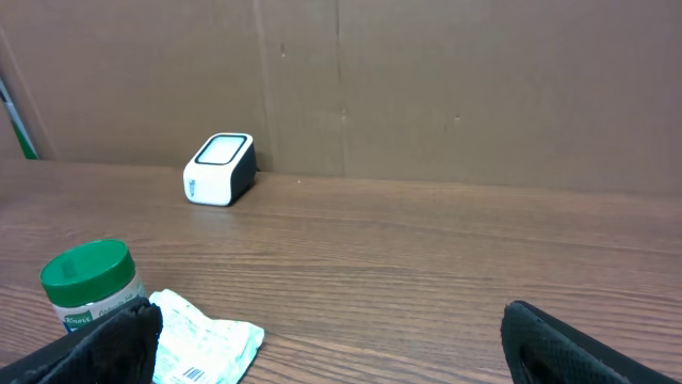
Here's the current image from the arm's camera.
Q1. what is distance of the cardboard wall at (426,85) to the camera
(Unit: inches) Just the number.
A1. 21.9

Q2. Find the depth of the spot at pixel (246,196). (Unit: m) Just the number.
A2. 0.601

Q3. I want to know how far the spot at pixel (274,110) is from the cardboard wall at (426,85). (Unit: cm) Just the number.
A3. 27.7

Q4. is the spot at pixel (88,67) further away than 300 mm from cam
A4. yes

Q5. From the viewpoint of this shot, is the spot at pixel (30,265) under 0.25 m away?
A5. no

